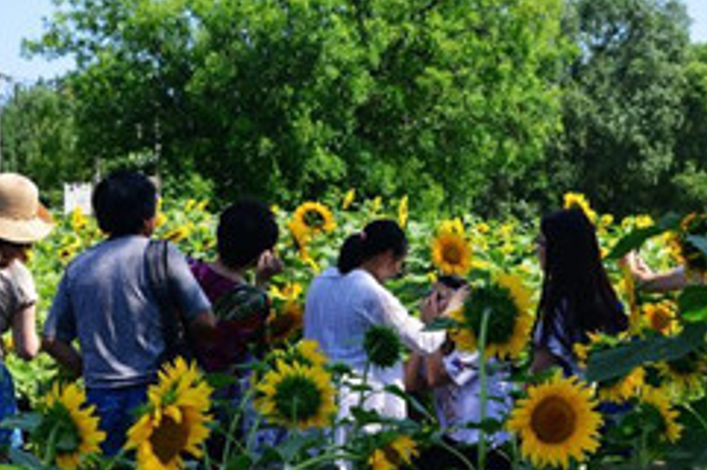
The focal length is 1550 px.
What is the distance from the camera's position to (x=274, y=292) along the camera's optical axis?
5.85 m

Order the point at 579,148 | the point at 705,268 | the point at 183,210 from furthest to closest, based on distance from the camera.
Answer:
the point at 579,148, the point at 183,210, the point at 705,268

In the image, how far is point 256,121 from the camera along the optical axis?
30479mm

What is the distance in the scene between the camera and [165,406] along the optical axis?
8.03 feet

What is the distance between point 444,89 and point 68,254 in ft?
75.9

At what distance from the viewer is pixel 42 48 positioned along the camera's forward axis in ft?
109

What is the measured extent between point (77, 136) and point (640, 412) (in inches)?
1242

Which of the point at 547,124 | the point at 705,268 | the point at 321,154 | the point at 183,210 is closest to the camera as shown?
the point at 705,268

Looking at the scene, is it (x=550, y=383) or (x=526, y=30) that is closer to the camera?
(x=550, y=383)

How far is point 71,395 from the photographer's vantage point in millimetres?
2477

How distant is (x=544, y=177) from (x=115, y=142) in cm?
2321

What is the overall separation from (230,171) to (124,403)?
26.9 meters

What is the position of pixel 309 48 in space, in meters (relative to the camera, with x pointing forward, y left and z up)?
(30.40, 0.86, 3.64)

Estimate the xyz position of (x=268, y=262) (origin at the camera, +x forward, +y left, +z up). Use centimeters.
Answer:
(525, 29, -9)

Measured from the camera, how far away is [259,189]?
101ft

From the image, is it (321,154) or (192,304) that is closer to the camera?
(192,304)

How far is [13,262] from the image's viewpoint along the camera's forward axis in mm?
4803

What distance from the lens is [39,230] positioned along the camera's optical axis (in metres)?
4.74

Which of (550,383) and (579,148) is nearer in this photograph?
(550,383)

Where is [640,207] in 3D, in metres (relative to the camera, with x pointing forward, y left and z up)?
(57.98, -10.76, 1.04)

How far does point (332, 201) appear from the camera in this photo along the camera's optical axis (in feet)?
40.7

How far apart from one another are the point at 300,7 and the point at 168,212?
19537 millimetres

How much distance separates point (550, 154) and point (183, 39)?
1131 inches
